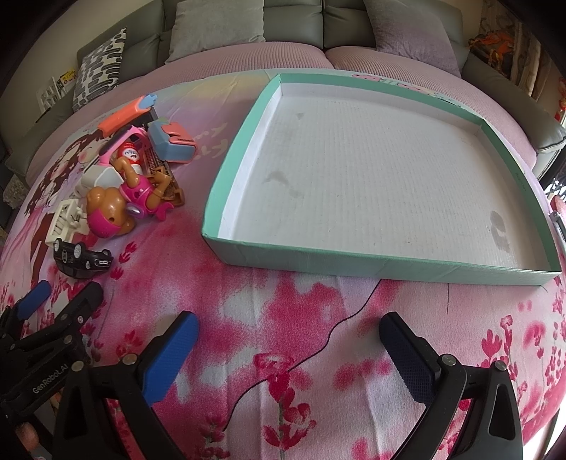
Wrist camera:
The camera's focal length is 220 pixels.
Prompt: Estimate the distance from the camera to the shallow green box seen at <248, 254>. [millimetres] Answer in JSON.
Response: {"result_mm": 104}

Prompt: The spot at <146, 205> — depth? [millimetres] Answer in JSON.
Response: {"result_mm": 128}

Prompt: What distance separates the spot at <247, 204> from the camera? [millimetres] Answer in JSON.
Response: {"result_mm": 142}

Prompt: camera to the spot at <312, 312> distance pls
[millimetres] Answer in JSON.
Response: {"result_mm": 107}

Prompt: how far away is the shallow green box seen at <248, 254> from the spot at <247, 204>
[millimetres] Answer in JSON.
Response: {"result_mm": 50}

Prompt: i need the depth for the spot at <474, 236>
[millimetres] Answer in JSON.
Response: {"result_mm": 121}

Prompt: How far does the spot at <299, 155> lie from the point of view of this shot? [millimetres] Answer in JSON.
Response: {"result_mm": 161}

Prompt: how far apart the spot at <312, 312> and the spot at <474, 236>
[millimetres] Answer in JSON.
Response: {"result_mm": 138}

